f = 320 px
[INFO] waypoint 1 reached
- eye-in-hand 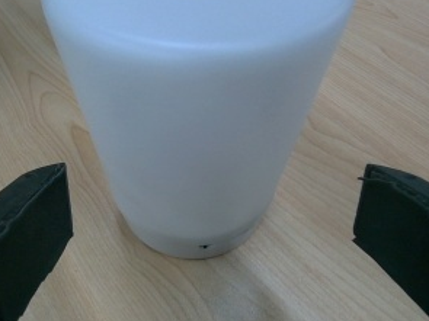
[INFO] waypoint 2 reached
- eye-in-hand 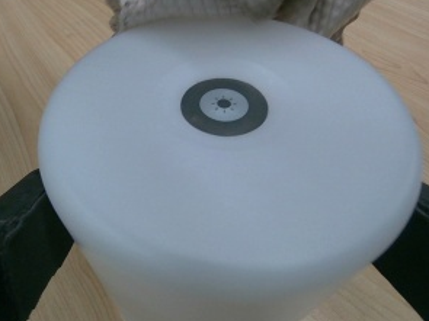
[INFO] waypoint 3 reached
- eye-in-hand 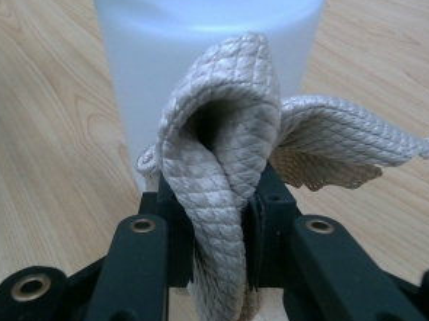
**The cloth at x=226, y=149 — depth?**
approx. 8.0 centimeters

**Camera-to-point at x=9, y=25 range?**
approx. 32.1 centimeters

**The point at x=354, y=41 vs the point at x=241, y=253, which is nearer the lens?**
the point at x=241, y=253

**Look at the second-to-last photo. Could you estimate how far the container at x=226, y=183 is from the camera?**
approx. 6.0 centimeters

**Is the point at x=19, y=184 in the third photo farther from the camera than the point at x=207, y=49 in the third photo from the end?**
yep

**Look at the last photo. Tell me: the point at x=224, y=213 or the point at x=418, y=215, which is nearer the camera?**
the point at x=224, y=213

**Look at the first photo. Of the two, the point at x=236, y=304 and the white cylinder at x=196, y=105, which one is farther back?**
the point at x=236, y=304

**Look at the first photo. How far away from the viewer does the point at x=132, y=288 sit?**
approx. 14.8 centimeters

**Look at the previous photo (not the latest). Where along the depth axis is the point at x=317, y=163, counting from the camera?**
approx. 6.5 centimeters

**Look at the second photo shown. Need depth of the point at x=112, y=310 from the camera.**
approx. 15.0 centimeters

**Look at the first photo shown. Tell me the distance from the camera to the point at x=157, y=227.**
approx. 13.2 centimeters

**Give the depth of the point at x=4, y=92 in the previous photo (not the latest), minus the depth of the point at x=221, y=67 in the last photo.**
17.6 centimeters

